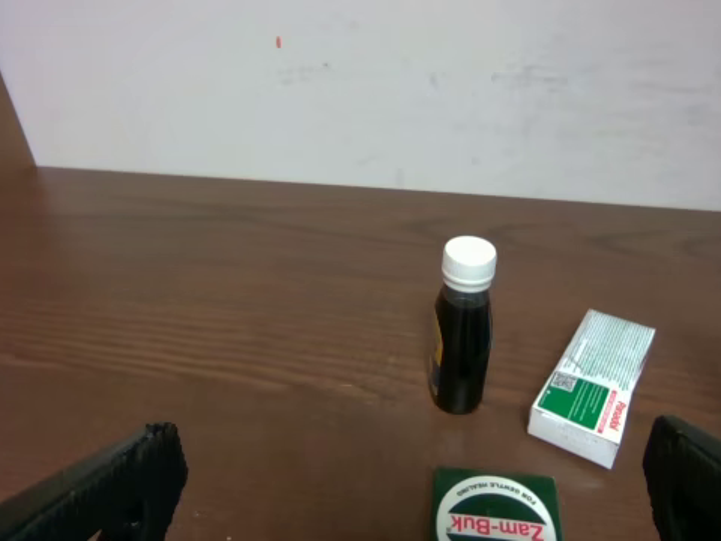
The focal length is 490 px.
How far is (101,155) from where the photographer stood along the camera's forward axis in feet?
2.199

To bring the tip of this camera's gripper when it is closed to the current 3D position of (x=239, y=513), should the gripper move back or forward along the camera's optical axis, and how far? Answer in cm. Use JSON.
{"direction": "forward", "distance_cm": 16.6}

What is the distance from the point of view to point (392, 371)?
0.345m

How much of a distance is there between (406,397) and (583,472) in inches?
4.58

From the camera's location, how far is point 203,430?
308 millimetres

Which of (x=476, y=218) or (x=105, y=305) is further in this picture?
(x=476, y=218)

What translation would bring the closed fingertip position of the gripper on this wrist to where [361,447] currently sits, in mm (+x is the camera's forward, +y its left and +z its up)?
(198, 7, -72)

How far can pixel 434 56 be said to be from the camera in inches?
20.66

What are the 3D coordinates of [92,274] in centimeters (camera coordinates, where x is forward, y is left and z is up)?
(46.4, 24.2, -0.3)

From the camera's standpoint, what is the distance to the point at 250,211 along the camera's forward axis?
0.570m

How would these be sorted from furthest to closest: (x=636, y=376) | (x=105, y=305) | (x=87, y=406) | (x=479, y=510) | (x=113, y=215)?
(x=113, y=215), (x=105, y=305), (x=87, y=406), (x=636, y=376), (x=479, y=510)

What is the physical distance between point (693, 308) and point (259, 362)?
363mm

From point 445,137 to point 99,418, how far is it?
44.2 cm

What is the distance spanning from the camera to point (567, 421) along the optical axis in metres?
0.270

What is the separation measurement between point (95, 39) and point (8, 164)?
213mm

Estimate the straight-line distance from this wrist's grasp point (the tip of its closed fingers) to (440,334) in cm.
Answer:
19.7

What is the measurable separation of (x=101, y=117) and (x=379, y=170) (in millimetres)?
356

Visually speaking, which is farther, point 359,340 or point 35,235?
point 35,235

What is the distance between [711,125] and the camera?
0.506 meters

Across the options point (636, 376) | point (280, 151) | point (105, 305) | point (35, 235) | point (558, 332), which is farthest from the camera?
point (280, 151)

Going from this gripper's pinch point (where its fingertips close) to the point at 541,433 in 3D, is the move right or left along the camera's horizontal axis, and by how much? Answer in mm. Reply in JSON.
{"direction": "right", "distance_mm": 102}

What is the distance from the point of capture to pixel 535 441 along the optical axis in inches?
11.42

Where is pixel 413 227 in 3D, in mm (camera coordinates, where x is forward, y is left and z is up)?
(532, -59, 47)

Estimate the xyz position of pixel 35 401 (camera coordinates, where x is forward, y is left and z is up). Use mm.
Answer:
(333, 210, -85)

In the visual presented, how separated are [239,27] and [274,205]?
7.74 inches

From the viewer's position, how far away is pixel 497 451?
285 millimetres
